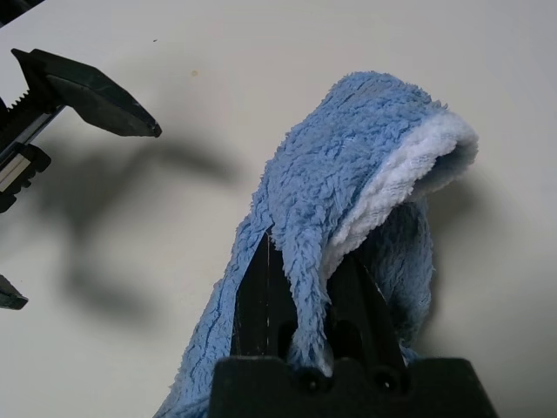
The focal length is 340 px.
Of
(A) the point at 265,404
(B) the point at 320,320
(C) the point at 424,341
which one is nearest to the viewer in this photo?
(A) the point at 265,404

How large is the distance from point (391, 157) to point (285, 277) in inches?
1.56

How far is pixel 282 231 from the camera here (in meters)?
0.090

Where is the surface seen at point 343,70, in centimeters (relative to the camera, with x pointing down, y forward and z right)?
(-8.1, 20.0, 4.1)

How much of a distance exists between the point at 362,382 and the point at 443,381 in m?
0.015

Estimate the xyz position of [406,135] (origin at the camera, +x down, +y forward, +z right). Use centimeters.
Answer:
(-1.8, 8.6, 3.3)

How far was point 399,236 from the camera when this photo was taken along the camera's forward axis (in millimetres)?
119

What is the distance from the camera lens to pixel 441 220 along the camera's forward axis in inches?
5.79

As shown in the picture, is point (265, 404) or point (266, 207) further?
point (266, 207)

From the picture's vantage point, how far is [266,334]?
7.3 cm

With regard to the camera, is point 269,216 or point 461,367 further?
point 269,216

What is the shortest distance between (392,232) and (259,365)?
0.075m

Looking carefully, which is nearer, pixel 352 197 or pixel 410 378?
pixel 410 378

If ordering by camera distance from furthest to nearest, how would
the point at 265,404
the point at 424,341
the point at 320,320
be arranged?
the point at 424,341
the point at 320,320
the point at 265,404

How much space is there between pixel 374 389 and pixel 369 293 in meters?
0.028

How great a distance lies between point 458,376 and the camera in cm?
6.2

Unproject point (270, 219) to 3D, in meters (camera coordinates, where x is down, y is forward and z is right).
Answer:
(0.003, 0.100, -0.001)

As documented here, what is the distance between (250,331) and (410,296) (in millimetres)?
71

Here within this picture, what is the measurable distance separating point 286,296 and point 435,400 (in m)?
0.035

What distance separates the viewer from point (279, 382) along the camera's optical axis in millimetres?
59

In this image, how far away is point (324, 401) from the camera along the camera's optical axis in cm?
5.8

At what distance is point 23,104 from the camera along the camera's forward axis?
0.500ft

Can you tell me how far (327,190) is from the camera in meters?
0.087
